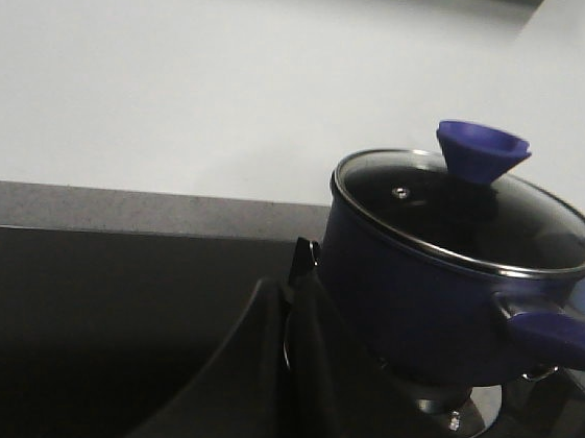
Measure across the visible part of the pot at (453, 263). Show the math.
Actual size ≈ 15.9 cm
Opposite edges: (468, 386), (476, 125)
Apparent size = √((476 − 468)² + (386 − 125)²) = 261 px
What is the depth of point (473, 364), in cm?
29.3
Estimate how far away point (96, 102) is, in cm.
52.8
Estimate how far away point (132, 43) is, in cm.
50.9
